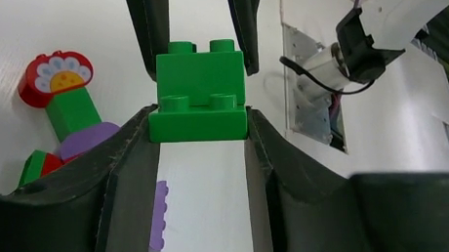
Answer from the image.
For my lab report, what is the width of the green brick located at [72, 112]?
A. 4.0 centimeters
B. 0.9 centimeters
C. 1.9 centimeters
A
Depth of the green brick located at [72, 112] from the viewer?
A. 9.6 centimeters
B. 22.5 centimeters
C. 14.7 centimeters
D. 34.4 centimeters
D
